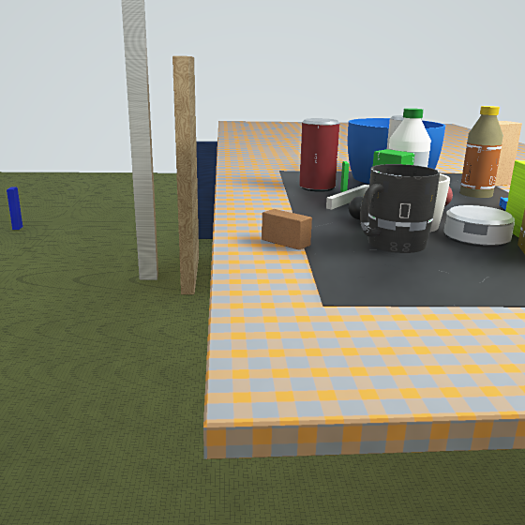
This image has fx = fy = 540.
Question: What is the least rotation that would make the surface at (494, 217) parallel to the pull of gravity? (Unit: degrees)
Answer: Roughly 88 degrees

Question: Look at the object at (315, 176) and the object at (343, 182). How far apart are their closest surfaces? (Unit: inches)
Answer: Roughly 0.5 inches

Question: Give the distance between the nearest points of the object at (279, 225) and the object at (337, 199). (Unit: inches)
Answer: Roughly 6.7 inches

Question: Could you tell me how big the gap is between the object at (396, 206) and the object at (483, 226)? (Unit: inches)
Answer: Roughly 1.4 inches

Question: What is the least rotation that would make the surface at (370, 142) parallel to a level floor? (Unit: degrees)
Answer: Roughly 87 degrees

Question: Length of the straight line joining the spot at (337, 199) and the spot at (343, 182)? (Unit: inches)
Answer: Roughly 4.0 inches

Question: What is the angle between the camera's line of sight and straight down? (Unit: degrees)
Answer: Roughly 69 degrees

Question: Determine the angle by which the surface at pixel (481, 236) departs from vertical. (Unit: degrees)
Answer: Roughly 0 degrees

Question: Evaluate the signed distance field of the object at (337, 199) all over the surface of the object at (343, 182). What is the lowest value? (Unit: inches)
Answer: Roughly 1.0 inches

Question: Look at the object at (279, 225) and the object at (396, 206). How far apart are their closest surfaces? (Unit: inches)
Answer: Roughly 2.4 inches

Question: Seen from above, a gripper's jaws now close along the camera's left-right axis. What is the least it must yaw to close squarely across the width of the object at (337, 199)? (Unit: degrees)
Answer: Roughly 37 degrees

